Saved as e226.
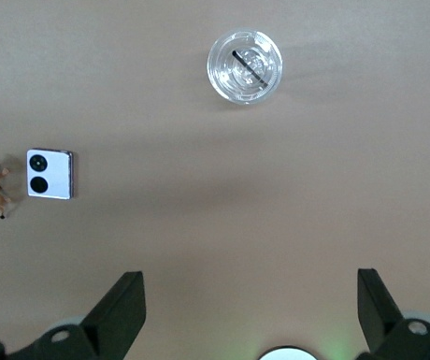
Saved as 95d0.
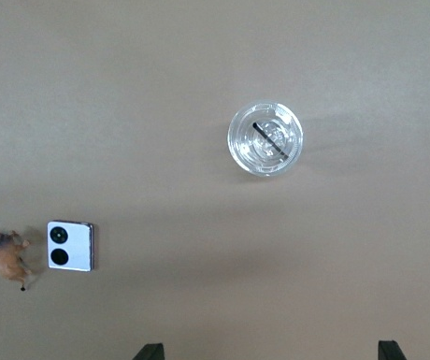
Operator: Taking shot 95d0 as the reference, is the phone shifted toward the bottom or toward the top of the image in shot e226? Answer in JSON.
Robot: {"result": "toward the top"}
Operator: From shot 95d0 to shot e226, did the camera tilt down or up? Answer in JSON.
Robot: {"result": "down"}
